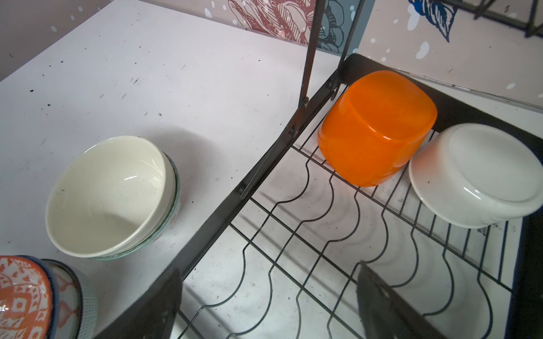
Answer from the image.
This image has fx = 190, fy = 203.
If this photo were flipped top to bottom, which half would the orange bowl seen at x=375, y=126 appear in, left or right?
right
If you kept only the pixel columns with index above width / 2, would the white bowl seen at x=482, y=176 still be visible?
yes
